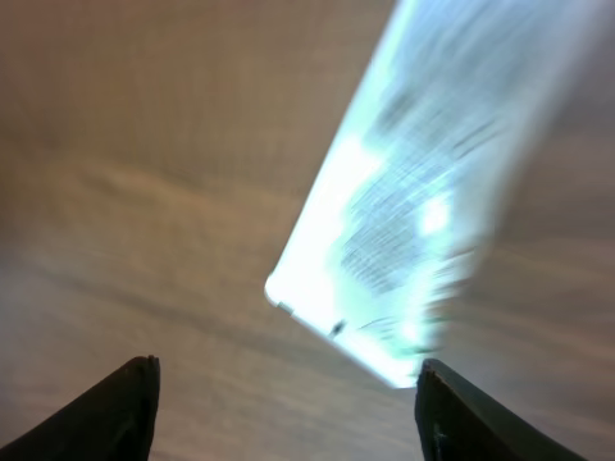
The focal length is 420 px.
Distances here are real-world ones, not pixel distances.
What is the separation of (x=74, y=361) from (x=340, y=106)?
0.24m

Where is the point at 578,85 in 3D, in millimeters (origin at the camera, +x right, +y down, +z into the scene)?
(90, -48, 141)

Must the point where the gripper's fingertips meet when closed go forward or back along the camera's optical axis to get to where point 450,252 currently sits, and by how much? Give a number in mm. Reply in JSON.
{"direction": "forward", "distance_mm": 74}

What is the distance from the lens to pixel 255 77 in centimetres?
17.7

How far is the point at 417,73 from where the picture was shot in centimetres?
15.6

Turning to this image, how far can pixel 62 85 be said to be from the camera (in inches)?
8.41

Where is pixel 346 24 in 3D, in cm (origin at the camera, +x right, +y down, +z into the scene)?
(1.5, -7.9, 16.0)

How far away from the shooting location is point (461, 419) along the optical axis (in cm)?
7.2

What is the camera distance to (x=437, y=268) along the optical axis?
171 mm

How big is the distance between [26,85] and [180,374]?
18.5cm

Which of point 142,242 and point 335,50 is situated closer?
point 335,50

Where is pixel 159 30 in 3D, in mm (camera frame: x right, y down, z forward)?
(-68, -92, 187)

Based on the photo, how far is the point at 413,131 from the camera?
162 millimetres

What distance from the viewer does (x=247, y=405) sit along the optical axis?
224mm

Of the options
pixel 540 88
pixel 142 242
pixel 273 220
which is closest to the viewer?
pixel 540 88

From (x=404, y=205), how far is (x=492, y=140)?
40 millimetres

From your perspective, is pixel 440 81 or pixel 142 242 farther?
pixel 142 242

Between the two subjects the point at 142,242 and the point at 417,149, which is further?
the point at 142,242

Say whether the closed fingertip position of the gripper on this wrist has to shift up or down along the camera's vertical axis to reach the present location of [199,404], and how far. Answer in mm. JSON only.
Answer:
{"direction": "down", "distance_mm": 66}

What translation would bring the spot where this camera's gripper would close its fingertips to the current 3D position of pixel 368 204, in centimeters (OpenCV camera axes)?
(3.0, -4.5, 7.9)

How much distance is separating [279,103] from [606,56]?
11.5cm

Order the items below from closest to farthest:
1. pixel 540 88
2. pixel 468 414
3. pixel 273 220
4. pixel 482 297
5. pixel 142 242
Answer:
pixel 468 414 < pixel 540 88 < pixel 482 297 < pixel 273 220 < pixel 142 242

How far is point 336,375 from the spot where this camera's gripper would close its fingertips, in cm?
11.3

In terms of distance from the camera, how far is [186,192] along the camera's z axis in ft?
0.67

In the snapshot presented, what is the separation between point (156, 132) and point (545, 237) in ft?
0.57

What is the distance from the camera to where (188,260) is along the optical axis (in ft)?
0.70
